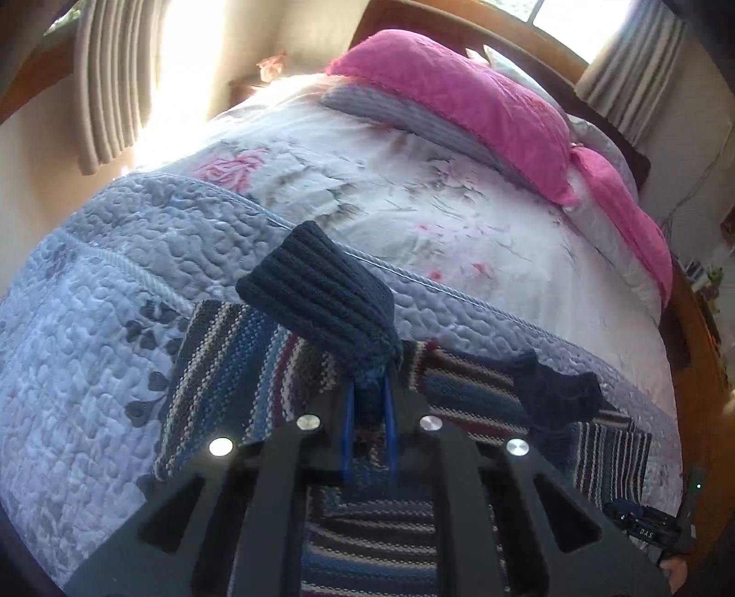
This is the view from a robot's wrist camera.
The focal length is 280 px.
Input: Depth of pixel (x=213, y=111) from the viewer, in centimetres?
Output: 101.1 centimetres
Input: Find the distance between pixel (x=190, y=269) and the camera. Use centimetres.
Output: 24.9 centimetres
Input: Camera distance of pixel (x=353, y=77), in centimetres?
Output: 49.4 centimetres
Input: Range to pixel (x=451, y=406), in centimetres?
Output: 24.9 centimetres
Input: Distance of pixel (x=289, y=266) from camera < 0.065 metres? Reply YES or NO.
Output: NO
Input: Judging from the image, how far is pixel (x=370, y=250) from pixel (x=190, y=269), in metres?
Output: 0.210 metres
